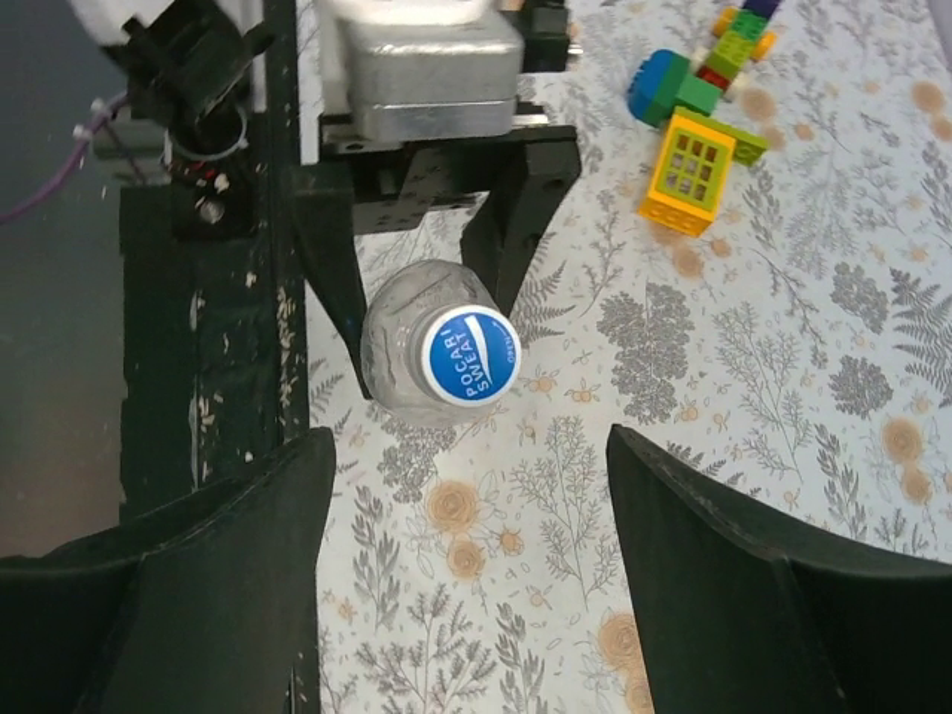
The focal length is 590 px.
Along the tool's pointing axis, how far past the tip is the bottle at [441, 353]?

2.2 centimetres

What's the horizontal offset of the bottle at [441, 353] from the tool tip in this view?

0.8 centimetres left

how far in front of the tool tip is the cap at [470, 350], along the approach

2.4 centimetres

